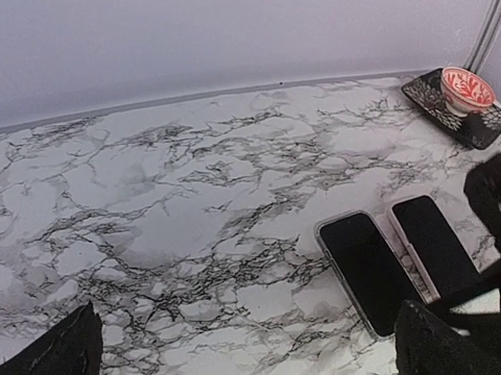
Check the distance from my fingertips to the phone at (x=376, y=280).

29.8 cm in a straight line.

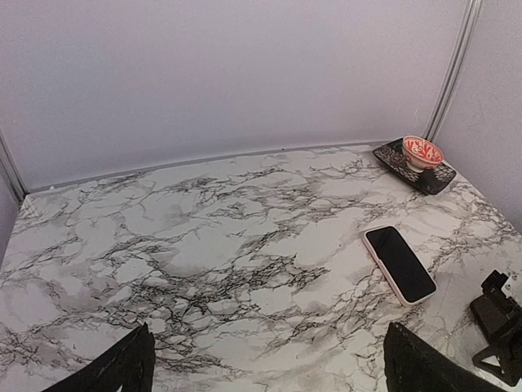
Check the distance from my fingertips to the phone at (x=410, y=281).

36.5 cm in a straight line.

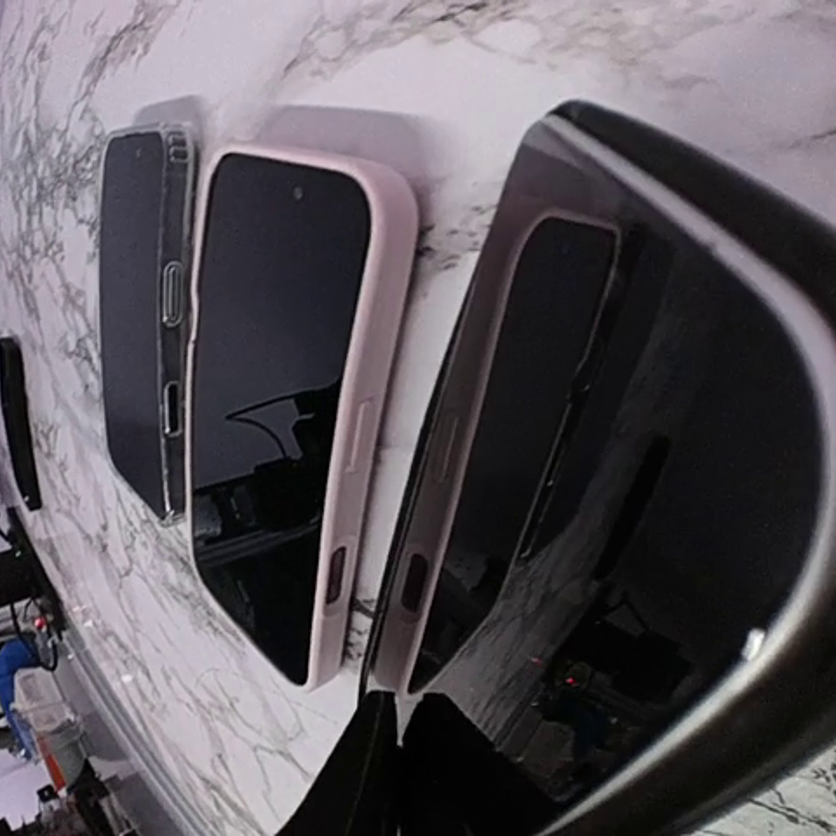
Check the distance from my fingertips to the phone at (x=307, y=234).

10.1 cm in a straight line.

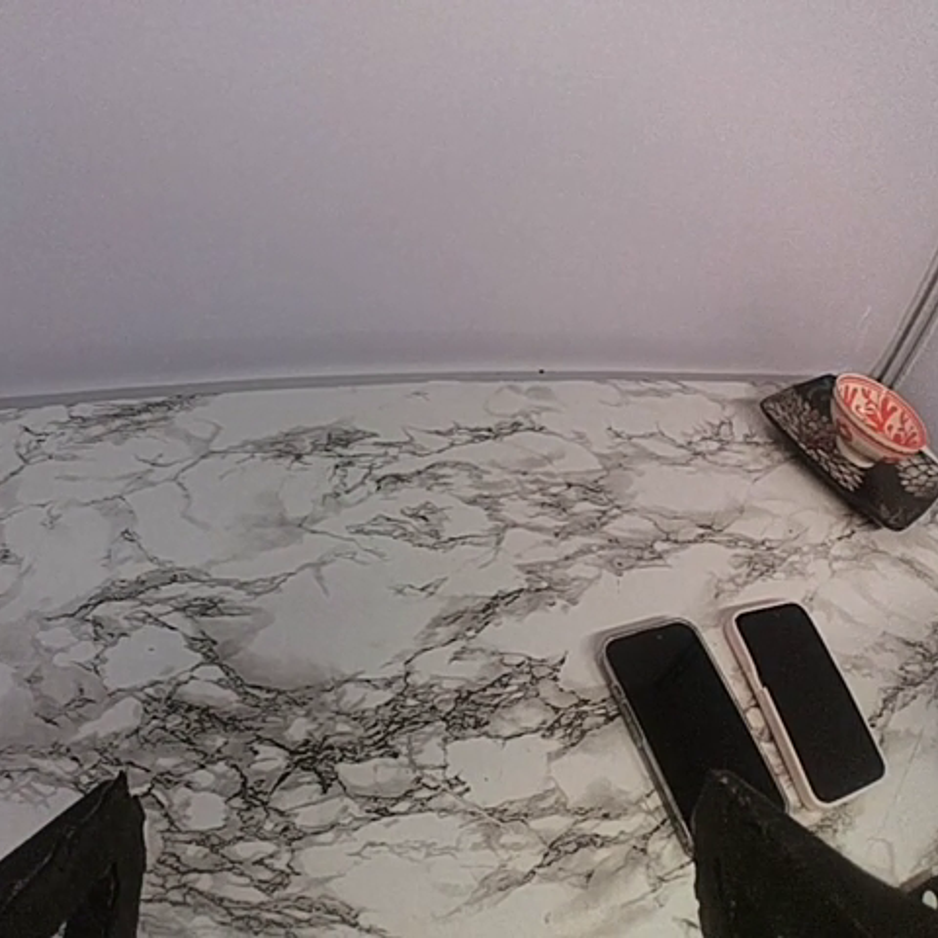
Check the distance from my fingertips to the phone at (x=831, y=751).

37.5 cm in a straight line.

